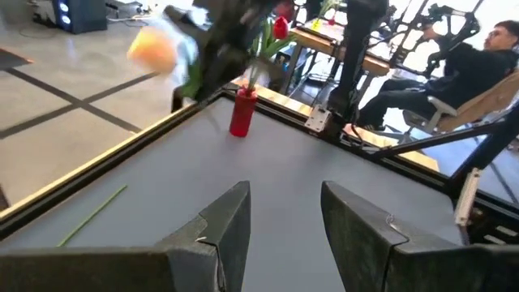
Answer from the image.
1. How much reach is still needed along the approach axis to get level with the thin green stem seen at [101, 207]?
About 27.5 cm, forward only.
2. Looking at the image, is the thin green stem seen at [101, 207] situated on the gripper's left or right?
I'm going with left.
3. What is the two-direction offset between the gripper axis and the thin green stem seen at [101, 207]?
Move 27.7 cm left and 18.3 cm down.
